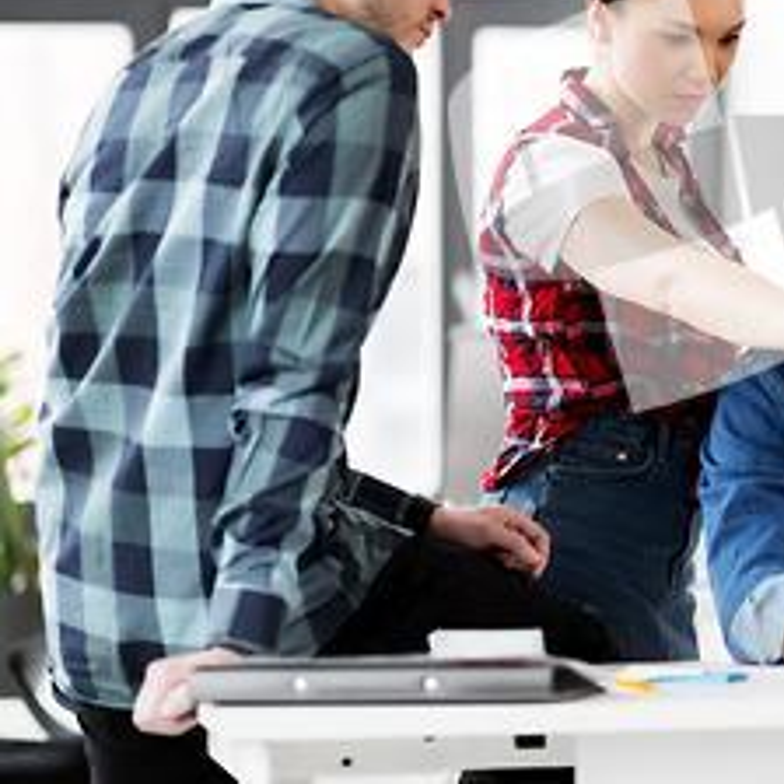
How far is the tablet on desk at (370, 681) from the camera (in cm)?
561.8
